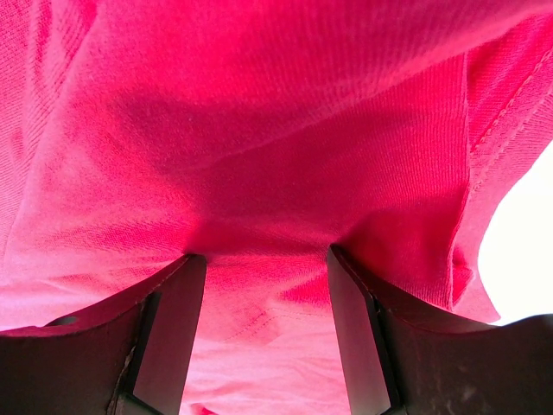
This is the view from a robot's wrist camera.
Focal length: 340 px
The estimated depth of the point at (310,15) from the camera is 3.0 inches.
The range from the camera to the point at (359,320) is 3.7 inches.
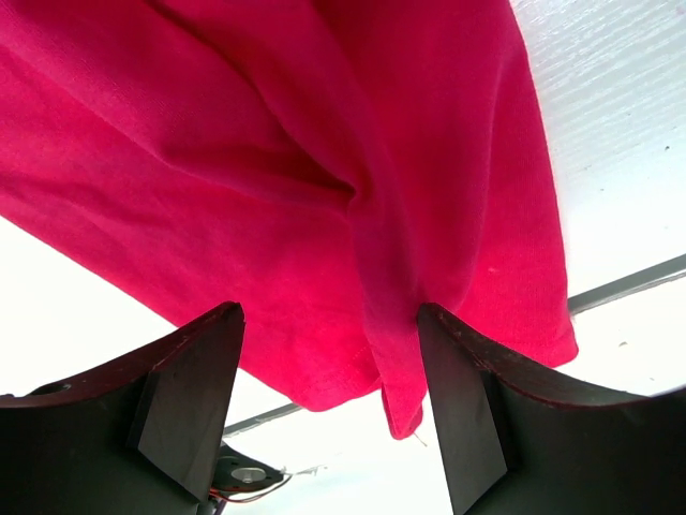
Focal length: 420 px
The estimated depth of the point at (70,75) from the camera is 4.7 inches.
The range from the camera to the point at (51,85) is 5.1 inches.
